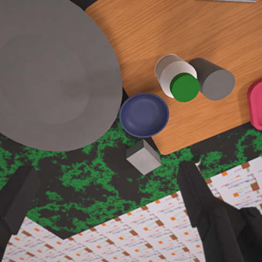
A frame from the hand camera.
The distance from the plate at (55,75) to the cylinder at (213,79) is 22.7 centimetres.
Depth-wise, of the plate at (55,75) and the bottle at (177,78), the nearer is the bottle.
Taking depth into account, the spot at pixel (162,220) and the bolt at (197,162) are 196.8 centimetres apart.
